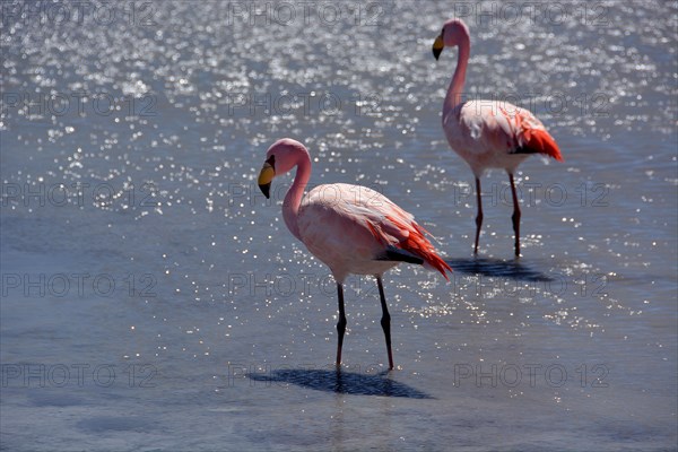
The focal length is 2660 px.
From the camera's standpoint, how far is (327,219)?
14.8 meters

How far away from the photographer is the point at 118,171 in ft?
77.3

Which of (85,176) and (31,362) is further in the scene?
(85,176)

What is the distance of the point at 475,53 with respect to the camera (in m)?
34.5

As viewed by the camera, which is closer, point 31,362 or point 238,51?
point 31,362

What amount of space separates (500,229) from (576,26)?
18338 millimetres

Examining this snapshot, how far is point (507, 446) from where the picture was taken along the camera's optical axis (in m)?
12.5

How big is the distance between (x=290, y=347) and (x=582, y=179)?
776cm

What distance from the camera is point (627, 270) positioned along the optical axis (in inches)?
717

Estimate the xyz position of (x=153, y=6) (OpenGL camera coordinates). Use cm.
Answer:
(-310, 366, -4434)

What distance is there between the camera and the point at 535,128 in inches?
764

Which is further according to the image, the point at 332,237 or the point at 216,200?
the point at 216,200

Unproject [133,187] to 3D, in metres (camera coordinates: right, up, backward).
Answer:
(-1.73, 0.33, -22.50)

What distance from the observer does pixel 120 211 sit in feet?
69.5

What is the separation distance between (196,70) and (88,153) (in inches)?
295

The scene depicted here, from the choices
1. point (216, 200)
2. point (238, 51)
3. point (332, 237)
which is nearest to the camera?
point (332, 237)

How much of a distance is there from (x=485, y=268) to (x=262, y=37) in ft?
61.6

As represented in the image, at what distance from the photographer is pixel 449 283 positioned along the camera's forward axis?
1791 cm

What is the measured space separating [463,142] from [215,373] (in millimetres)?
5391

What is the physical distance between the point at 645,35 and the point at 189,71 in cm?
722

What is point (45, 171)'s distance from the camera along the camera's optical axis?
23.5 metres

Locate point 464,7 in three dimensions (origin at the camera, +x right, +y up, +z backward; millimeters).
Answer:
(2047, 3553, -43219)

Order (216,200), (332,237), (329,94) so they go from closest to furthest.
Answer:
(332,237), (216,200), (329,94)
